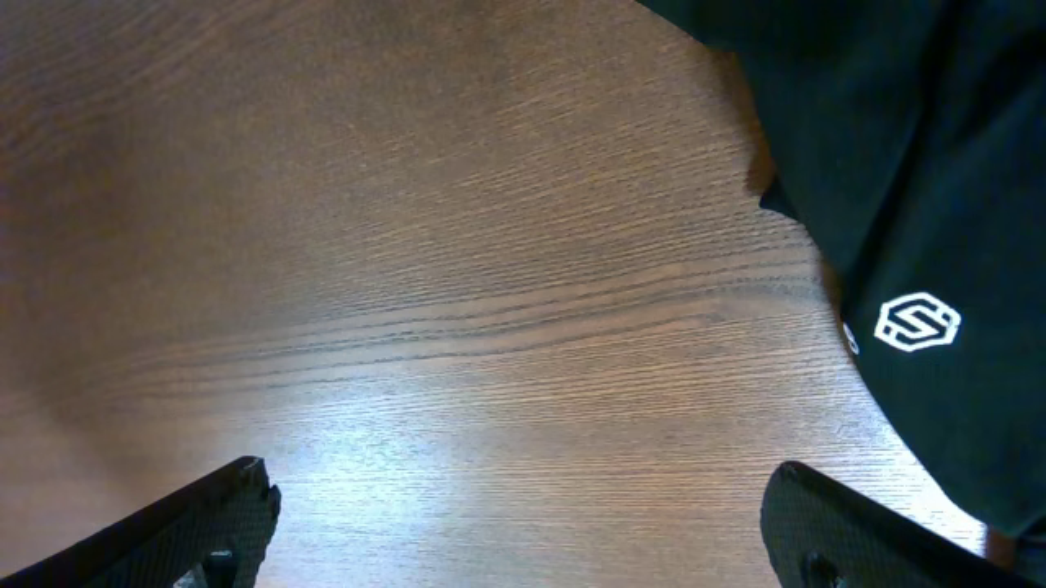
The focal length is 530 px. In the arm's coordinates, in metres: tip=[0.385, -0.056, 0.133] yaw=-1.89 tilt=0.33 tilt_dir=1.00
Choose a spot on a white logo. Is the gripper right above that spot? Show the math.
White logo: pixel (917, 325)
Where the gripper would land: (626, 265)
Error right in the image ≈ 0.100 m
Error up in the image ≈ -0.005 m
Image right, in the arm's axes = (cos(yaw), sin(yaw)) = (cos(-1.89), sin(-1.89)) = (-0.314, -0.949)
Image up, in the arm's axes = (-sin(yaw), cos(yaw)) = (0.949, -0.314)
Move = error right * image right + error up * image up = 0.100 * (-0.314, -0.949) + (-0.005) * (0.949, -0.314) = (-0.036, -0.093) m
New position = tip + move = (0.385, -0.056) + (-0.036, -0.093) = (0.349, -0.149) m
Distance to move = sqrt((-0.036)^2 + (-0.093)^2) = 0.100 m
Lined up (within 0.02 m)? 0.100 >= 0.02, so no
